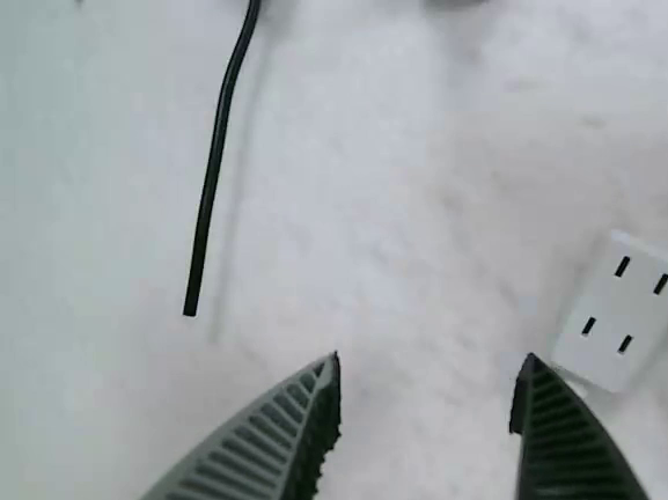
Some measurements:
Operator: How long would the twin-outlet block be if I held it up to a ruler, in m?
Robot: 0.048 metres
